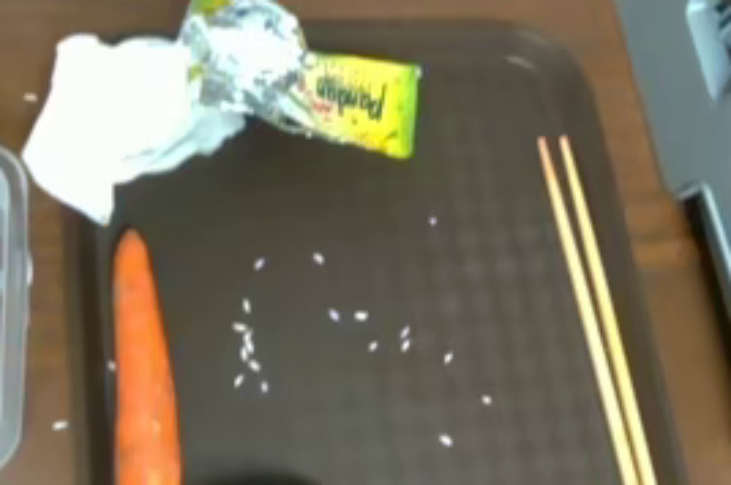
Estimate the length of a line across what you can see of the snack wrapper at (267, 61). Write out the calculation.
Physical size ≈ 13.6 cm
Endpoints: (182, 35), (417, 107)
Apparent size = √((417 - 182)² + (107 - 35)²) = 246 px
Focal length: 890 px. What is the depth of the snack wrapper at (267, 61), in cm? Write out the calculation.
Depth = focal length · physical size / apparent size = 890 · 13.6 / 246 = 49.2 cm
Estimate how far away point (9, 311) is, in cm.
42.5
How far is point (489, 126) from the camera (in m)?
0.512
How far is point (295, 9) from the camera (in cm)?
51.6
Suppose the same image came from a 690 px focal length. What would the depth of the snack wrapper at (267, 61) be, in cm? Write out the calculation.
Depth = focal length · physical size / apparent size = 690 · 13.6 / 246 = 38.1 cm
